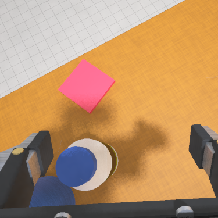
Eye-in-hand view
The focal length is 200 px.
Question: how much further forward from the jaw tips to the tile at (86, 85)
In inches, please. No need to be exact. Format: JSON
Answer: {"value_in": 7}

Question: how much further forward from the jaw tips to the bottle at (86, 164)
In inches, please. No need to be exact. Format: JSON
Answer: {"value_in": 1}

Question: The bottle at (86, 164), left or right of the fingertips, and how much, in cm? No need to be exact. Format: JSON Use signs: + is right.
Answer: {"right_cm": -3}

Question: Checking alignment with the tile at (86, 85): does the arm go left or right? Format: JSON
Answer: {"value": "left"}

